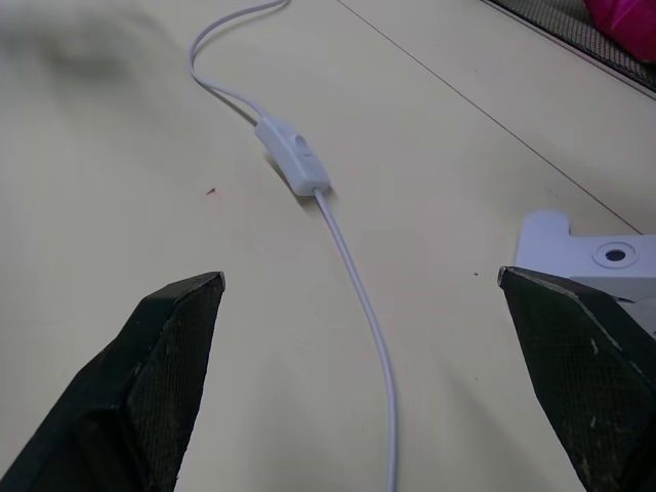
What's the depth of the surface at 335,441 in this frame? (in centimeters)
16.2
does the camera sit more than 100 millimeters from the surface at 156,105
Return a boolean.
true
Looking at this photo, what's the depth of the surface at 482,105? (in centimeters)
33.6
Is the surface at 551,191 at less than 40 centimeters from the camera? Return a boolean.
true
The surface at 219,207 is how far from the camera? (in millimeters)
243
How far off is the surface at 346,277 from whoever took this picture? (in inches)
8.6
